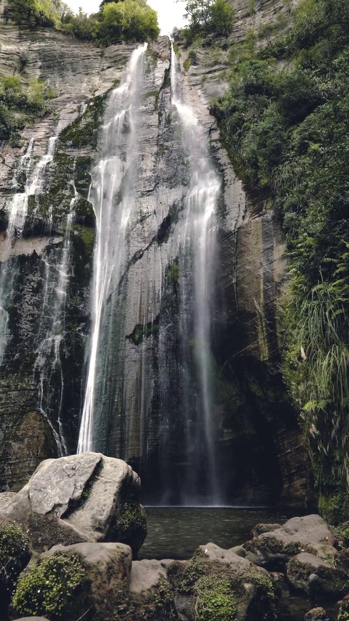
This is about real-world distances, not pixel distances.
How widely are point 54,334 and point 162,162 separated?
9.30 m

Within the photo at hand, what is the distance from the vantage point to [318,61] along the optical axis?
15810mm

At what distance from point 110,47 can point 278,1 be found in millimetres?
10593

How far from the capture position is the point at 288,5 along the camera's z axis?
2377 cm

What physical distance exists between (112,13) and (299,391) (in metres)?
29.7

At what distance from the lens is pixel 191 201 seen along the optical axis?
1686 cm

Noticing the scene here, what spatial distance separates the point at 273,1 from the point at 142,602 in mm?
30301

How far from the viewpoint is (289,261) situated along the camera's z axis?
12.0 m

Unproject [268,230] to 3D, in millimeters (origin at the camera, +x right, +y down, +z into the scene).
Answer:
(2865, -2454, 13121)

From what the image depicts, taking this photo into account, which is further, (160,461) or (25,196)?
(25,196)

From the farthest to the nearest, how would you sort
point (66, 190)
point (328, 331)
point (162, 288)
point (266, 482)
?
point (66, 190), point (162, 288), point (266, 482), point (328, 331)

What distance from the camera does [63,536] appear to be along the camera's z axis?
546cm

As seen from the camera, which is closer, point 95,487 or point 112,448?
point 95,487

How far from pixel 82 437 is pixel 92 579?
9.55 metres

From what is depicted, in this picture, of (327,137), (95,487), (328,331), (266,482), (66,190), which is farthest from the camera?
(66,190)

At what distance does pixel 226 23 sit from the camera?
2686 centimetres

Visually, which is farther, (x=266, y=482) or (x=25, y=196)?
(x=25, y=196)

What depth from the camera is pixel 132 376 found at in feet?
45.5

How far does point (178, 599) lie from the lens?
476 cm

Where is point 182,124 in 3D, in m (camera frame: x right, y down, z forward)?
(0.38, -8.97, 20.64)

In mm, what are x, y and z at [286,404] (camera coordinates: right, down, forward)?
(3074, 2577, 11741)

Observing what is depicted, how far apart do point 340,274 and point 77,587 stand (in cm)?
731

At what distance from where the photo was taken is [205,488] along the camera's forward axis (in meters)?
13.3
